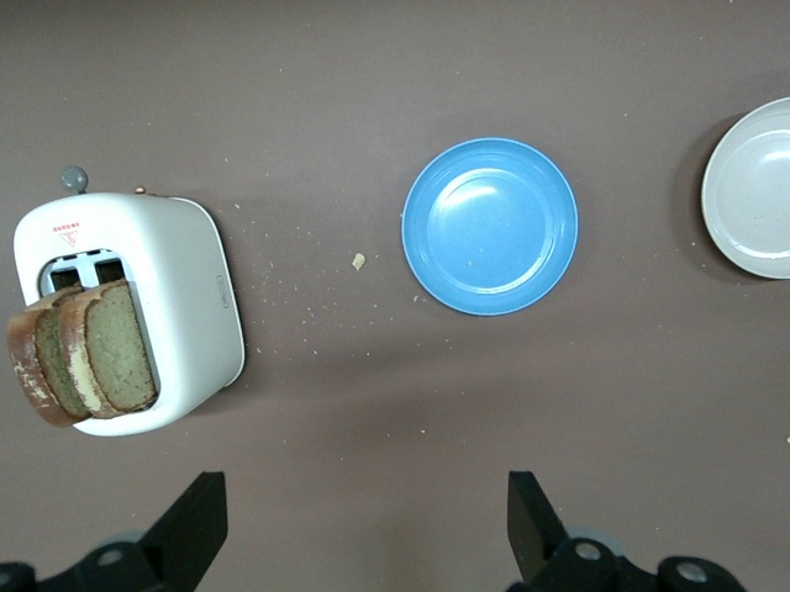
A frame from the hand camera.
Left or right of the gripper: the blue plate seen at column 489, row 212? Right
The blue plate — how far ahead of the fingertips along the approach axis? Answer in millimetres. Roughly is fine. 400 millimeters
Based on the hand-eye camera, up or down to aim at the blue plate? Up
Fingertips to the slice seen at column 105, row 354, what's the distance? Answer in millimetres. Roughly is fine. 310 millimeters
